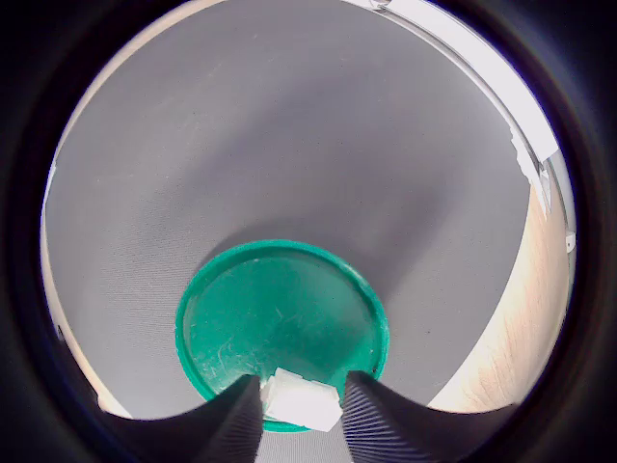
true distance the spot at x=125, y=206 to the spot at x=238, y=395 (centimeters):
9.6
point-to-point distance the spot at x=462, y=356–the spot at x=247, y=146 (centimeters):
15.3
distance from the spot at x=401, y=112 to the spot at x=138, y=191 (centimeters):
13.7
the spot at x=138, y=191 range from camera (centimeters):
9.7
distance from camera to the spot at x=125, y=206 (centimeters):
9.5
